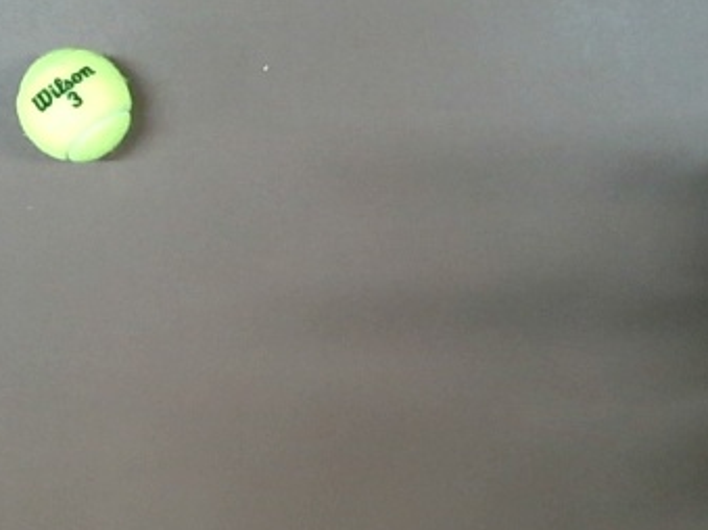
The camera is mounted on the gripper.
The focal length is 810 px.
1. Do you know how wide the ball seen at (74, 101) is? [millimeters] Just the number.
67
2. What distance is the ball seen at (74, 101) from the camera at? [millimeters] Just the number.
476
